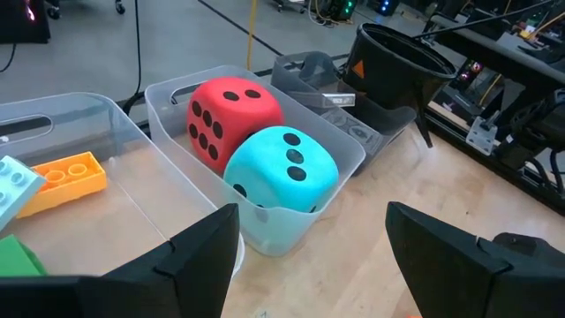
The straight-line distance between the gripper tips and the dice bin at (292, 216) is 11.2 centimeters.
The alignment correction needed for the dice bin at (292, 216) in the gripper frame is 0.5 centimeters to the left and 5.9 centimeters down.
